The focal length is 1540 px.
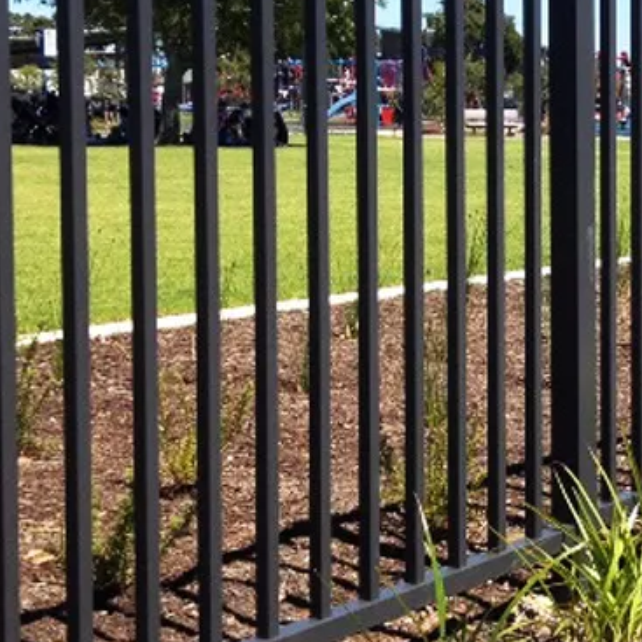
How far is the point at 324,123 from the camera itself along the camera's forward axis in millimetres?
3247

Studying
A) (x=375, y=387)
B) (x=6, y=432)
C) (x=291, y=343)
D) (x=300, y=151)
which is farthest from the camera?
(x=300, y=151)

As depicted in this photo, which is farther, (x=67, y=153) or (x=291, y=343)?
(x=291, y=343)

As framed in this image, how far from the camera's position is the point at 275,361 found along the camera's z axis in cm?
317

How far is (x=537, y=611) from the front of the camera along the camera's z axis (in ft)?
13.1

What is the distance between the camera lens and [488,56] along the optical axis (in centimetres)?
371

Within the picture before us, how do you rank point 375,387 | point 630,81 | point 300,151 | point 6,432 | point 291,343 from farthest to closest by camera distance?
point 300,151 > point 291,343 > point 630,81 > point 375,387 > point 6,432

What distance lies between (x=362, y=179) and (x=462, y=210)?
1.35 ft

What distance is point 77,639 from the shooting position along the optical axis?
2.90 metres

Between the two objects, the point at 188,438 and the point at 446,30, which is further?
the point at 188,438

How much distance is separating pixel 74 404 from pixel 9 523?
242 millimetres

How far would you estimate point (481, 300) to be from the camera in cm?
787

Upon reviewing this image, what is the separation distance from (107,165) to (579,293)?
75.1ft

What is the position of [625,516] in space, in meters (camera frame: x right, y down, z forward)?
(0.80, 0.51, 4.05)

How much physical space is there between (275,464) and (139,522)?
13.5 inches

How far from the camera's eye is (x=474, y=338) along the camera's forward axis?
23.5ft

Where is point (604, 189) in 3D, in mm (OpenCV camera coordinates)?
(763, -352, 4101)

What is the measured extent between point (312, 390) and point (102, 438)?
2.07 meters

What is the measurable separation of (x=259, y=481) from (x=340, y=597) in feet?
2.73

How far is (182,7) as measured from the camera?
14945mm

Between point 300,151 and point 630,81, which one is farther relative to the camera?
point 300,151

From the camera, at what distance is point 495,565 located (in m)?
3.90

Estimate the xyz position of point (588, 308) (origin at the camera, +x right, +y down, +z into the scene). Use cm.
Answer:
(70, -3, 398)
